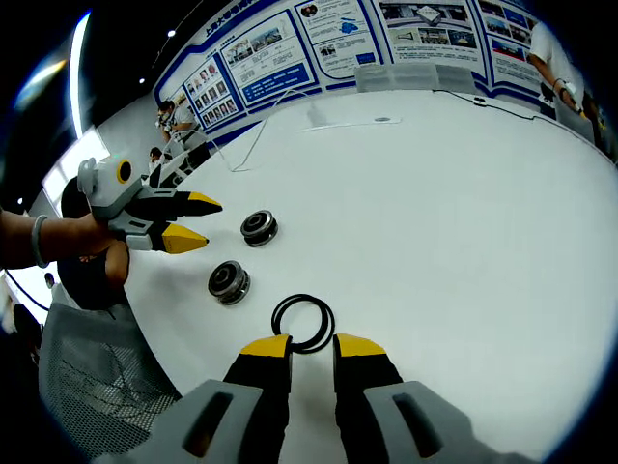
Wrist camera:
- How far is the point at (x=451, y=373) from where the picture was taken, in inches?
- 3.3 inches
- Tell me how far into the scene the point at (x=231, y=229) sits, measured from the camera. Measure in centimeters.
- 27.3 centimeters
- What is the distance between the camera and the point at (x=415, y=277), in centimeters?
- 14.1 centimeters
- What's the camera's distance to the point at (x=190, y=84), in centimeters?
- 217.0 centimeters
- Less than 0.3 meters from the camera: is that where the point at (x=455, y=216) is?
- yes
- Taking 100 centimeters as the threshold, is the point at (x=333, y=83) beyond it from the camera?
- yes
